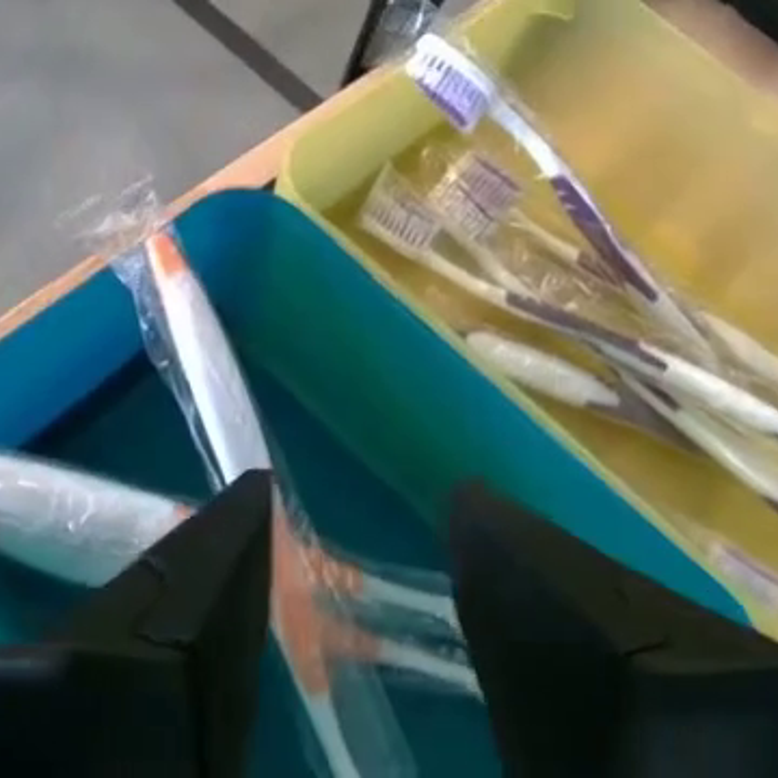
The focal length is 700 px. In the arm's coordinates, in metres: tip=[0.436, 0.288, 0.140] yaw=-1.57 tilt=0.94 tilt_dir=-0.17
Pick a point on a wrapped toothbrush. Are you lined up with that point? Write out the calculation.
Wrapped toothbrush: at (204, 390)
Spot straight below the gripper: (281, 623)
Gap right in the image ≈ -0.023 m
Gap up in the image ≈ 0.049 m
Image right, in the arm's axes = (cos(yaw), sin(yaw)) = (cos(-1.57), sin(-1.57)) = (0.001, -1.000)
Image up, in the arm's axes = (-sin(yaw), cos(yaw)) = (1.000, 0.001)
Move = gap right × image right + gap up × image up = -0.023 × (0.001, -1.000) + 0.049 × (1.000, 0.001) = (0.049, 0.023) m
New position = tip + move = (0.436, 0.288) + (0.049, 0.023) = (0.485, 0.311) m
Length of the move = √(0.049² + 0.023²) = 0.054 m
Lined up (within 0.02 m)? 0.054 ≥ 0.02, so no
